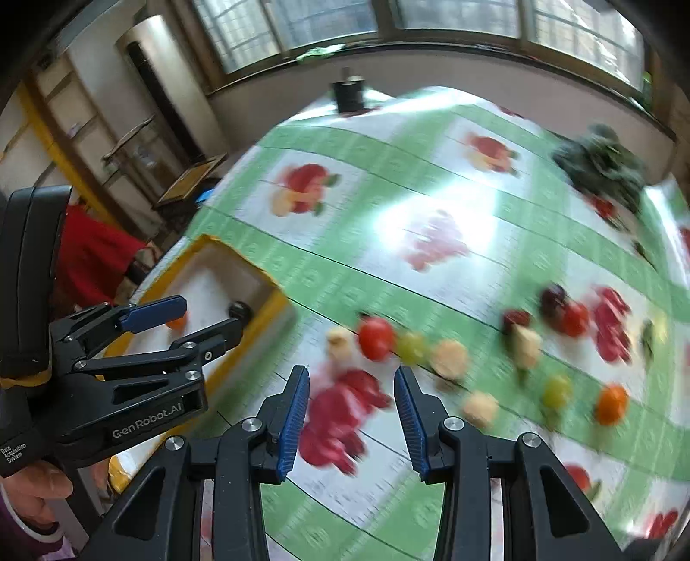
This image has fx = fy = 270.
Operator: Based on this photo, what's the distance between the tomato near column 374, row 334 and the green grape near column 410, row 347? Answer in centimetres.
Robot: My estimate is 2.9 centimetres.
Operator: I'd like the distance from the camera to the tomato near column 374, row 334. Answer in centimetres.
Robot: The camera is 20.0 centimetres from the tomato near column 374, row 334.
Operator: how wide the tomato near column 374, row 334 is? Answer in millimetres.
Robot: Close to 29 millimetres.
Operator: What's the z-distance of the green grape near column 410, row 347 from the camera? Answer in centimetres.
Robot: Somewhere near 19.5 centimetres.
